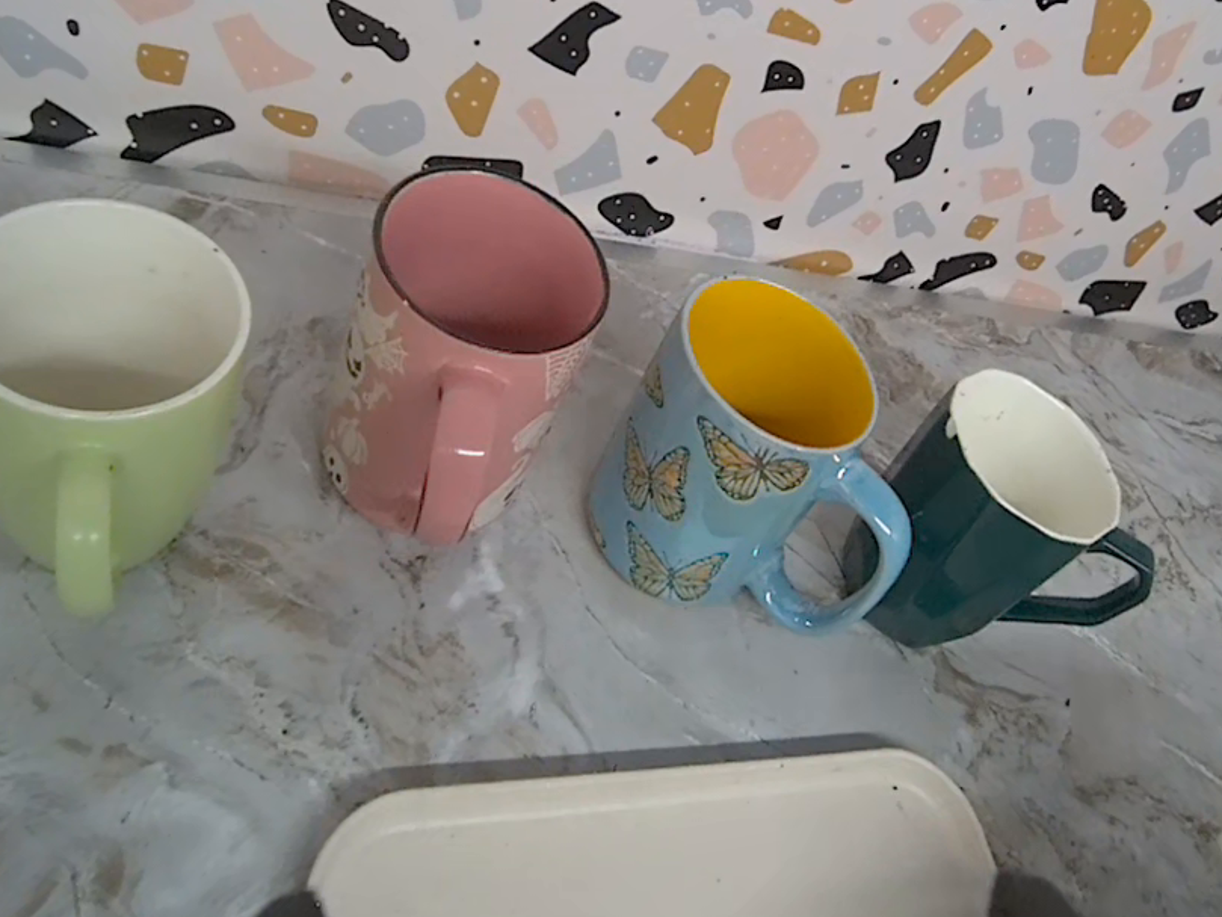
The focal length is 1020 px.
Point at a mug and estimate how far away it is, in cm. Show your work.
Pixel: (700, 478)
Opposite edges: (635, 399), (906, 540)
Size in the image = √((906 - 635)² + (540 - 399)²) = 305 px
Physical size ≈ 11.5 cm
Depth = focal length · physical size / size in the image = 1020 · 11.5 / 305 = 38.5 cm
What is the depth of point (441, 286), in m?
0.396
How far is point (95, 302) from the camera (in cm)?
33.6
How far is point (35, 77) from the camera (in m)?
0.466
